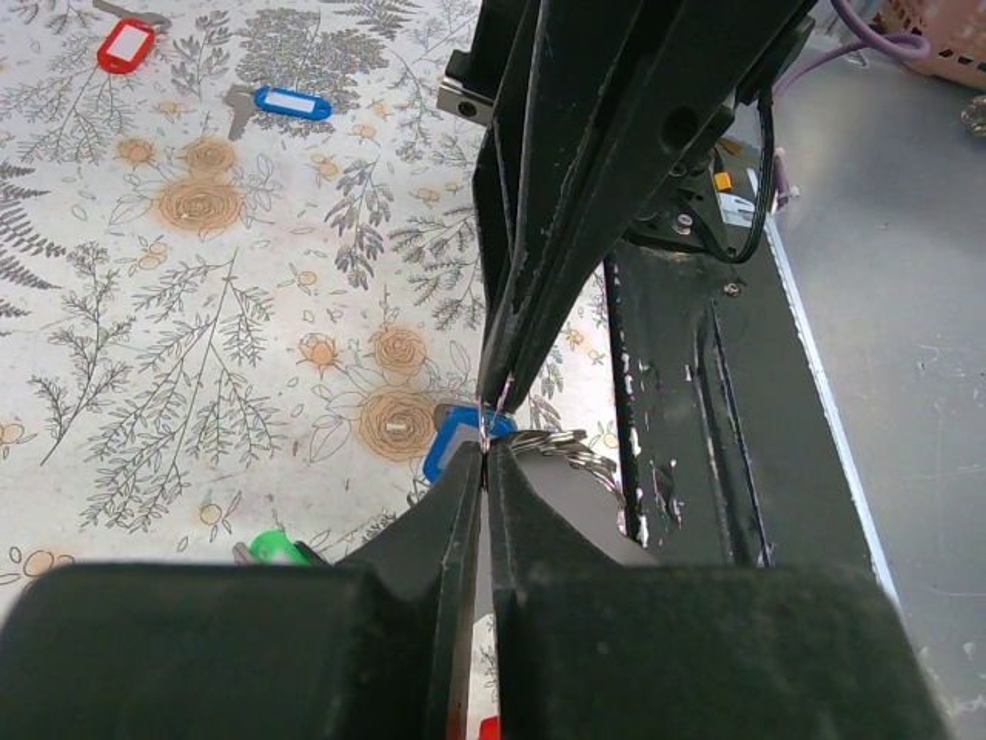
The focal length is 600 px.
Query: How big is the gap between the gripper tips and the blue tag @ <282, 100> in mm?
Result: 334 millimetres
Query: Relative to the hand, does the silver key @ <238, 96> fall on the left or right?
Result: left
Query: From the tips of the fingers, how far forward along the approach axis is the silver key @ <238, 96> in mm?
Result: 302 millimetres
